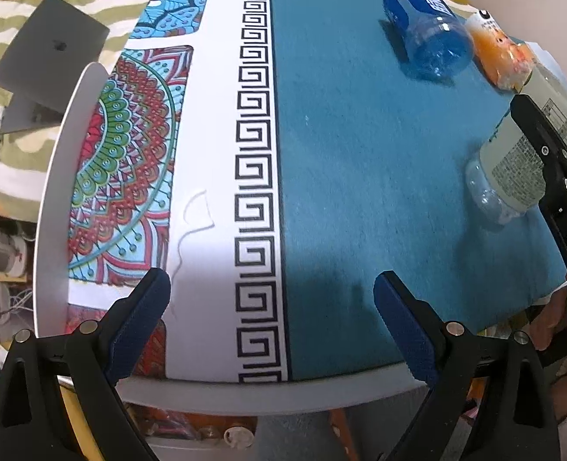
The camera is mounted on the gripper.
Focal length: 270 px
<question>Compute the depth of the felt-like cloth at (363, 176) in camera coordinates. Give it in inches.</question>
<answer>6.3 inches</answer>
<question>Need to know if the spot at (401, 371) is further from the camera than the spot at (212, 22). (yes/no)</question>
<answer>No</answer>
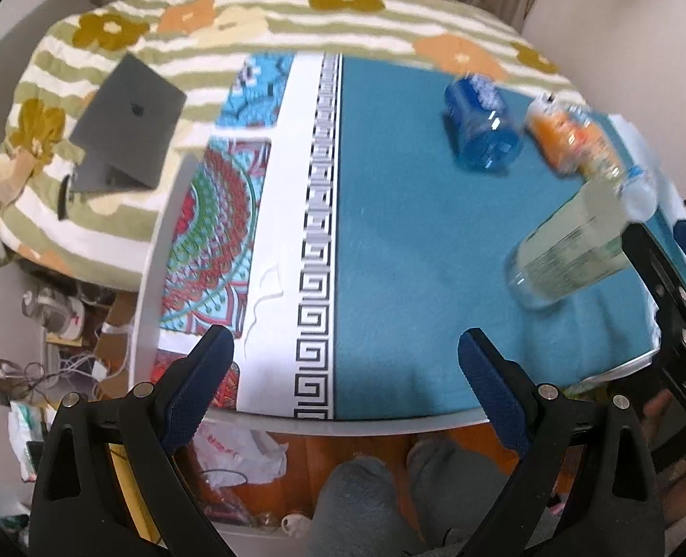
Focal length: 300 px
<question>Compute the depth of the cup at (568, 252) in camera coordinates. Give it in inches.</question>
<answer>5.9 inches</answer>
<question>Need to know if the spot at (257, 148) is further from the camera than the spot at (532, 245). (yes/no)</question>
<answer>Yes</answer>
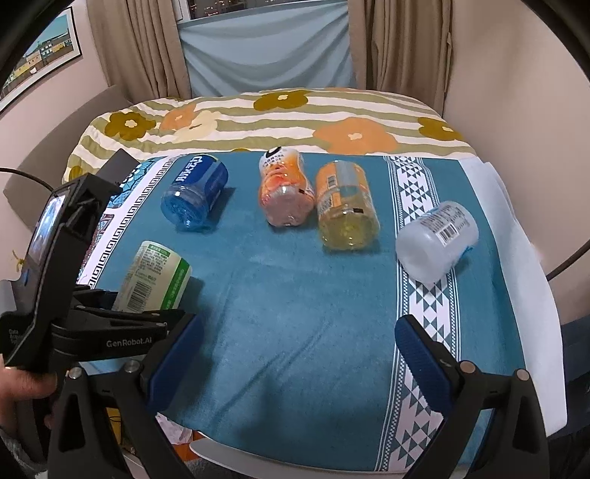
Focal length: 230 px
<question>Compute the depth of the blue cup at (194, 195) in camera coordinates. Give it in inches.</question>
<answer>9.7 inches</answer>
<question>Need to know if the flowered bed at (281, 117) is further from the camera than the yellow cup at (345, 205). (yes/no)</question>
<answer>Yes</answer>
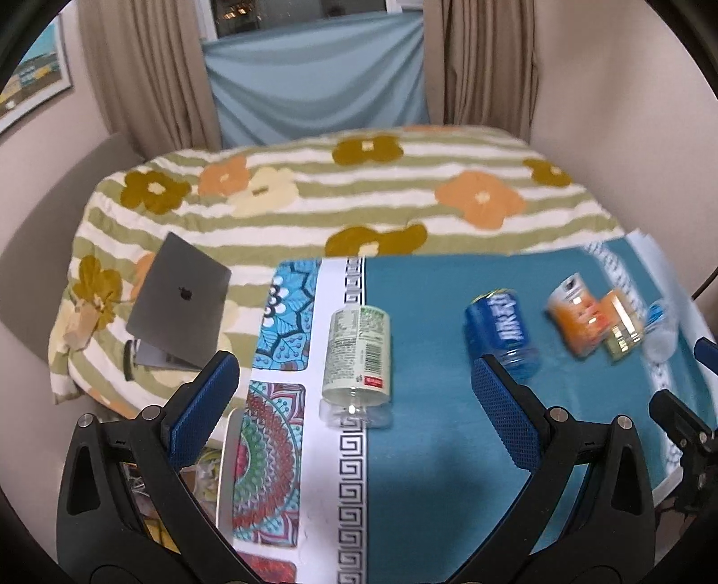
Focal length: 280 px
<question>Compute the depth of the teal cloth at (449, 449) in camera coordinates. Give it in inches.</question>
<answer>8.4 inches</answer>
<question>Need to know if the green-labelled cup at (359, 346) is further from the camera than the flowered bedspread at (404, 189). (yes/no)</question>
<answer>No</answer>
